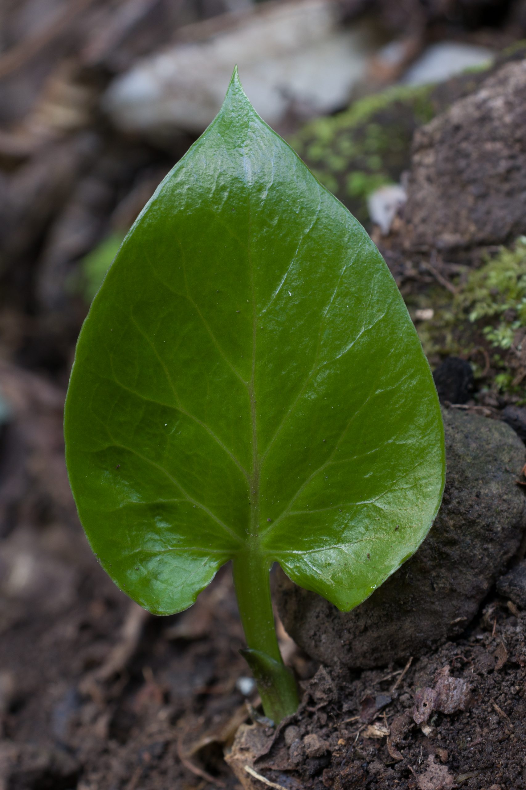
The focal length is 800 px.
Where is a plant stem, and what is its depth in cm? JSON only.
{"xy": [263, 635], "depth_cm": 13.9}
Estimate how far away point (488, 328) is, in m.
0.161
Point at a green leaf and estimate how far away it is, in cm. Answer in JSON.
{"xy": [251, 385], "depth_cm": 13.0}
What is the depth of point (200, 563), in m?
0.136
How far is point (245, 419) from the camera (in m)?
0.131
